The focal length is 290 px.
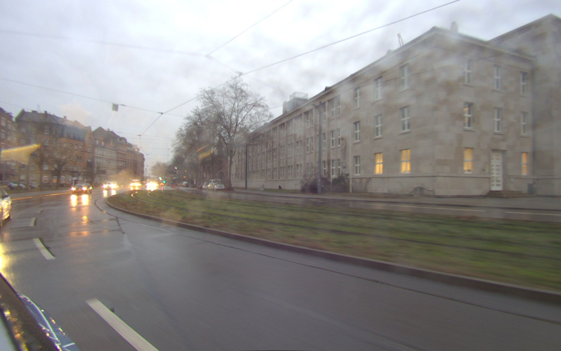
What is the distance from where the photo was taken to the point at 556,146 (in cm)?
2474

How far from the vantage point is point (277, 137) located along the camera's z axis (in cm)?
5328

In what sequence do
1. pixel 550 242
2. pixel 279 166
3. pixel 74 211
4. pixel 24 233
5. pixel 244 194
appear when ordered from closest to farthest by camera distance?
pixel 550 242 < pixel 24 233 < pixel 74 211 < pixel 244 194 < pixel 279 166

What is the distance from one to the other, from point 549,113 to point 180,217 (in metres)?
31.3

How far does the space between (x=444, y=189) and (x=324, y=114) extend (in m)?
19.2

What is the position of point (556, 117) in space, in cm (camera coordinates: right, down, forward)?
(2382, -471, 2479)

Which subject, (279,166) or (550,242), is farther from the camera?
(279,166)

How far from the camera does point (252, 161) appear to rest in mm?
66780

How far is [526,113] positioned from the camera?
85.7 ft

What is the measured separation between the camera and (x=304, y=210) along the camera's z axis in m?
14.3

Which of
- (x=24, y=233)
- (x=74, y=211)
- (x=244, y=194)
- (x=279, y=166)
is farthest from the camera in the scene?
(x=279, y=166)

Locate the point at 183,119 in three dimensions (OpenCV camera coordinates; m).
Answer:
(-19.76, -11.46, 62.31)

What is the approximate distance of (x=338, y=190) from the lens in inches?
1098

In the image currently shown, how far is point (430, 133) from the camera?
2211 centimetres

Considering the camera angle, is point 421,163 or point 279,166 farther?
point 279,166

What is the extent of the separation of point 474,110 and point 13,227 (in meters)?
29.1

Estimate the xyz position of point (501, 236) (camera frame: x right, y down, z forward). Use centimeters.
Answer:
(553, 149, 716)

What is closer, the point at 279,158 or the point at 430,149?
the point at 430,149

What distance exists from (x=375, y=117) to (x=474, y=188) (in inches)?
401

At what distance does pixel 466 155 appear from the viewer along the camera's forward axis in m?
23.0

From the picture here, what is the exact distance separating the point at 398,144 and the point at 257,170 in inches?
1624

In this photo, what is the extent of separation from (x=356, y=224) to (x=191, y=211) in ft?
25.1

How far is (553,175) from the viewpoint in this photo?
24.8 m
